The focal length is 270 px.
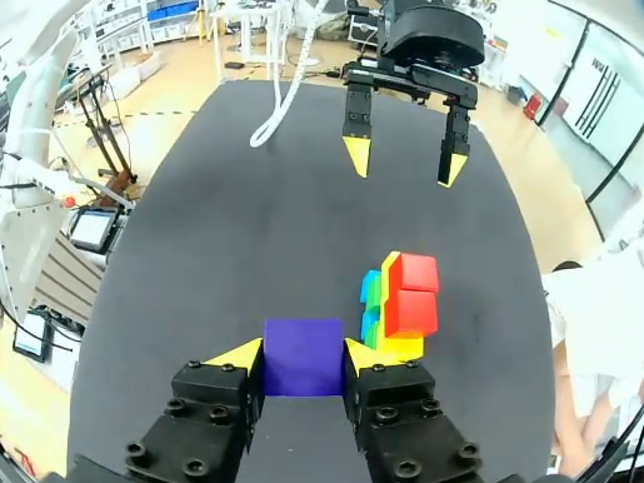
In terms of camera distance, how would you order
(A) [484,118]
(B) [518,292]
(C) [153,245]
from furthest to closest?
(A) [484,118]
(B) [518,292]
(C) [153,245]

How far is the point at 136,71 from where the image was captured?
1.901 meters

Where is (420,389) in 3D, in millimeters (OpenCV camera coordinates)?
(31, 45, 68)

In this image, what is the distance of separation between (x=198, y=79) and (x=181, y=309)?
8.902 feet

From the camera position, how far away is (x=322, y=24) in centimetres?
276.6

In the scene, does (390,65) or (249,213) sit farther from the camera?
(249,213)

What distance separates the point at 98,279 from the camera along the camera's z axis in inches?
19.56

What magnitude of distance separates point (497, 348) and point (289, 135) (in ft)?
1.513

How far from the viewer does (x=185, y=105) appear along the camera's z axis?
1.786 meters

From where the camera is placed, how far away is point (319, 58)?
2515mm

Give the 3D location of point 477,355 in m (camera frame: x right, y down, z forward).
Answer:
(0.194, 0.141, 0.265)

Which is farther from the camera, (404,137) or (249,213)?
(404,137)

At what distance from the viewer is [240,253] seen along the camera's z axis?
0.305 meters

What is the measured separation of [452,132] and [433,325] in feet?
0.607

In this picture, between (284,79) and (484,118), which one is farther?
(484,118)

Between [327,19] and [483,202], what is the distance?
149.15 inches

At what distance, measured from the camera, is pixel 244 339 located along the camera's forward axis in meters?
0.253

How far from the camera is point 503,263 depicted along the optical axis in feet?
1.131

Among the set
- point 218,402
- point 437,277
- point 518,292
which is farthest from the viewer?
point 518,292

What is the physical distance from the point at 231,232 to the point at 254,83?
0.429 m

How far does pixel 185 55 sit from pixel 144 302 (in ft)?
12.201

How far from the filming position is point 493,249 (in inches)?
14.01

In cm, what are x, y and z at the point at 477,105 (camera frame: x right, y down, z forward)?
(185.3, -161.9, 244.9)
